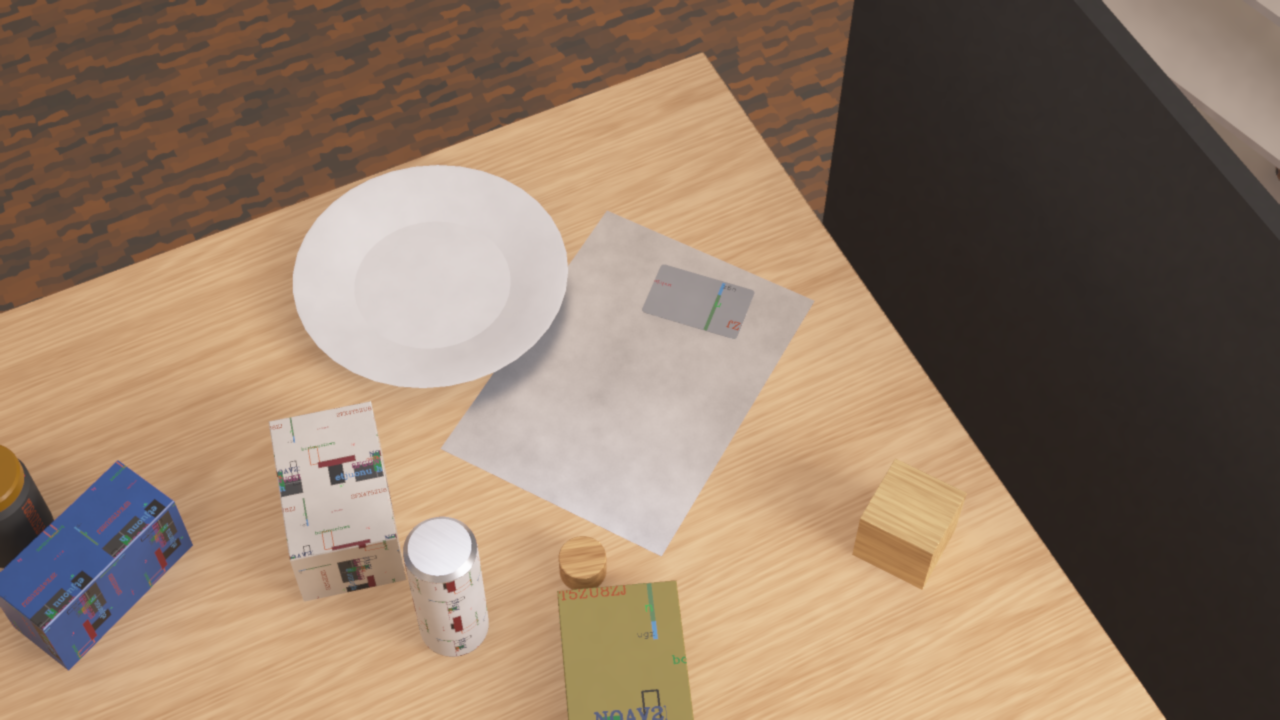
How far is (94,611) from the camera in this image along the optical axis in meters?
1.383

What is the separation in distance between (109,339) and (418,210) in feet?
0.942

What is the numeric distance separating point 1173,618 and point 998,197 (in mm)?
419

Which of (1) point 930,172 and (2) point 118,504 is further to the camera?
(1) point 930,172

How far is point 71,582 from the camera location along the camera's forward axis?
1358mm

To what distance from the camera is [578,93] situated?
2516 millimetres

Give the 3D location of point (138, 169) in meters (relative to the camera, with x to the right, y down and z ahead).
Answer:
(-0.664, -0.252, 2.440)

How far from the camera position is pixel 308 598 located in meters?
1.427

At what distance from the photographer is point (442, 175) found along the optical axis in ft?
5.380

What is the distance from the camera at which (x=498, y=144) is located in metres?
1.684

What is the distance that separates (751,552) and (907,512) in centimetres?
13.1

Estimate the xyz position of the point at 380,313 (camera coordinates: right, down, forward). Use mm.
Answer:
(-222, -40, 1575)

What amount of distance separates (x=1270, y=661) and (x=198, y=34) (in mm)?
1689

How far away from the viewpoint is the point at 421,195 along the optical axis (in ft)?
5.365

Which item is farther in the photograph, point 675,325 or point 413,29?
point 413,29

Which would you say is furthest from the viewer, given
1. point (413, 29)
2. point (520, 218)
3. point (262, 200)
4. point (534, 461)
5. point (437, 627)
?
point (413, 29)

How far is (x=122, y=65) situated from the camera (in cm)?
254.0
